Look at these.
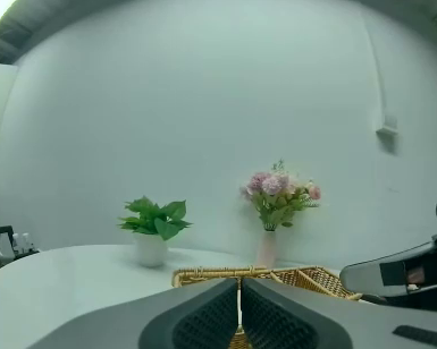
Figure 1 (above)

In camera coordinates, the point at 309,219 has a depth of 54.5 cm.
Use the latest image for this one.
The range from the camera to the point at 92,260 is 39.6 cm.
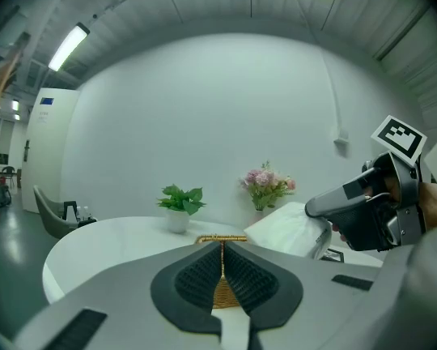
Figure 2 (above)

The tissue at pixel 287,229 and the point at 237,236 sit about 19.9 cm from each other.
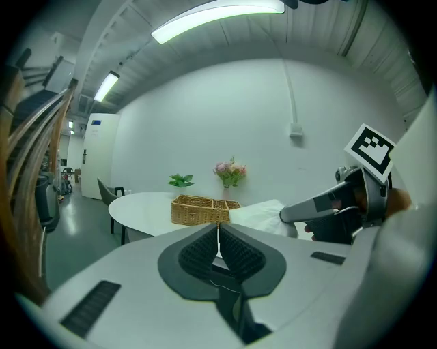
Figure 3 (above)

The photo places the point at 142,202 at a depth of 54.8 cm.
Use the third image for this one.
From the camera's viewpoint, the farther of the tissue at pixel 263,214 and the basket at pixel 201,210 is the basket.
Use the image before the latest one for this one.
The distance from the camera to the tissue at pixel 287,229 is 14.2 cm.
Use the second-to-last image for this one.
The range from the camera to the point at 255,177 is 45.6 cm.
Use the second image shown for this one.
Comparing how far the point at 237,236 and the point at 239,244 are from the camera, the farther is the point at 237,236.
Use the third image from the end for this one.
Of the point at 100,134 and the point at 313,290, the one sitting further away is the point at 100,134.
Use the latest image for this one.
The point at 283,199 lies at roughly 66.1 cm from the camera.
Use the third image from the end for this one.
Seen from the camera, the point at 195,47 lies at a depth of 71.1 cm.
